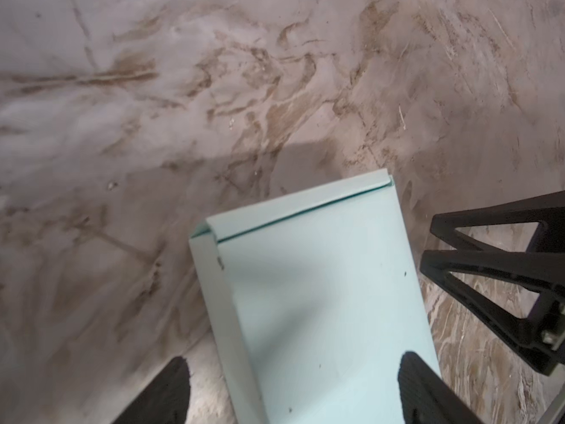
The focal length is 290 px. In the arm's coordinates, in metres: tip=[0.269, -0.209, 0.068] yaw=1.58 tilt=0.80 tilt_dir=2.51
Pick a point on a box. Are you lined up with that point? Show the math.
Box: pixel (314, 295)
Spot straight below the gripper: (267, 360)
Offset right in the picture ≈ 0.020 m
Offset up in the picture ≈ 0.021 m
Picture right, in the arm's axes = (cos(yaw), sin(yaw)) = (cos(1.58), sin(1.58)) = (-0.009, 1.000)
Picture up, in the arm's axes = (-sin(yaw), cos(yaw)) = (-1.000, -0.009)
Move = offset right * picture right + offset up * picture up = 0.020 * (-0.009, 1.000) + 0.021 * (-1.000, -0.009) = (-0.021, 0.020) m
New position = tip + move = (0.269, -0.209) + (-0.021, 0.020) = (0.248, -0.189) m
Distance to move = sqrt((-0.021)^2 + 0.020^2) = 0.029 m
Lined up (within 0.02 m)? 0.029 >= 0.02, so no
